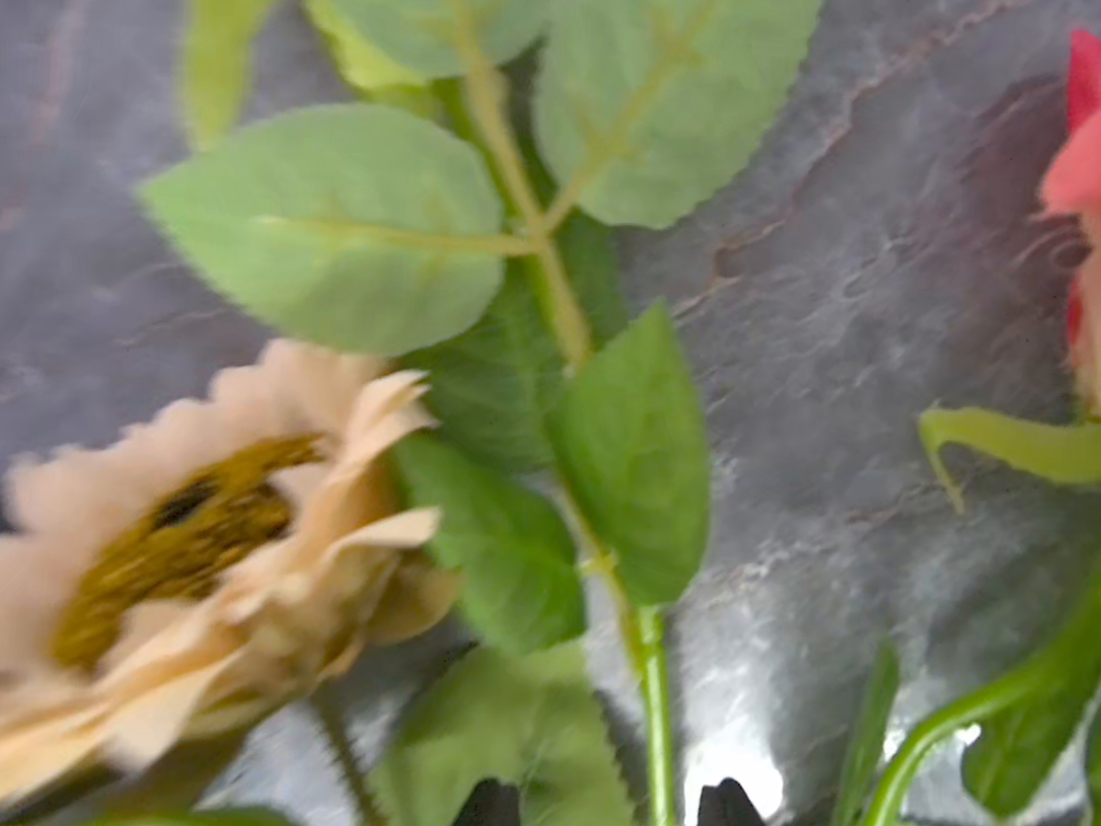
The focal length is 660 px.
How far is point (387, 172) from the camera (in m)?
0.094
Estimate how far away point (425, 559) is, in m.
0.100
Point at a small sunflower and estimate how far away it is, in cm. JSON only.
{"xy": [204, 565], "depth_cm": 9.6}
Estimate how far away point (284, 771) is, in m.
0.161
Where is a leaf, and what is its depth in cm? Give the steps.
Pixel: (685, 14)
Opposite edges: (554, 8), (800, 62)
Span in the image = √((800 - 554)² + (62 - 8)²) = 252 px
Actual span ≈ 3.3 cm
Depth = focal length · actual span / span in the image = 660 · 3.3 / 252 = 8.6 cm
